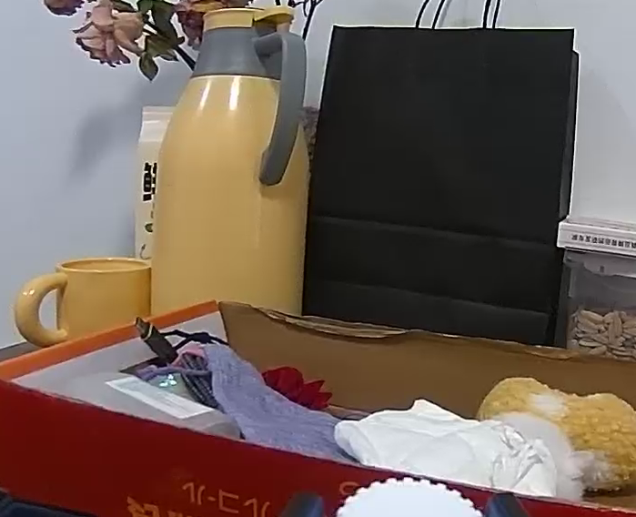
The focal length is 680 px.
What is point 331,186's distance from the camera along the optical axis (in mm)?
678

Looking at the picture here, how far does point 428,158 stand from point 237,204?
19.3cm

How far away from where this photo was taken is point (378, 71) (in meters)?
0.658

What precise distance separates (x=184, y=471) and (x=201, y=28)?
1.636 ft

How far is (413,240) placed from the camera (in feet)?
2.096

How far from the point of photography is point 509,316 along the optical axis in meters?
0.598

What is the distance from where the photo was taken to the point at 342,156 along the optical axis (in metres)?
0.673

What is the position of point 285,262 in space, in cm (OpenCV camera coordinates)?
(-2.8, 0.3, 58.7)

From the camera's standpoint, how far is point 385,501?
0.462ft

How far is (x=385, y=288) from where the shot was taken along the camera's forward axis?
652mm

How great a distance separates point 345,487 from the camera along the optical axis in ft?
0.710

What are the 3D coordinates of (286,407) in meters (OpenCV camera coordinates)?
(-0.017, 0.075, 0.340)

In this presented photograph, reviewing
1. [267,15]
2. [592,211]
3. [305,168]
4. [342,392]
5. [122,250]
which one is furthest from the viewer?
[122,250]

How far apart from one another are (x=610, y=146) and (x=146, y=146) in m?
0.479

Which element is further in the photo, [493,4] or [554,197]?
[493,4]

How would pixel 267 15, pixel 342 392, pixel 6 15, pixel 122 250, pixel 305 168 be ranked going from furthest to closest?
pixel 6 15, pixel 122 250, pixel 305 168, pixel 267 15, pixel 342 392

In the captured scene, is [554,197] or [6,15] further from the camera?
[6,15]

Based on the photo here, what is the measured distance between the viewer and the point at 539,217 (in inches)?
22.92

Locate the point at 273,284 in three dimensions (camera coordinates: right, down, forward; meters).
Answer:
(-0.038, 0.022, 0.580)

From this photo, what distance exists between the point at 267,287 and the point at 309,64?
33.4 cm

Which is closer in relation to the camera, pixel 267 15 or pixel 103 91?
pixel 267 15

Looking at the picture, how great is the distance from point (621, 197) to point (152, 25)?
554 mm

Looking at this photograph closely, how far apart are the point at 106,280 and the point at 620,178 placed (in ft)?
1.699
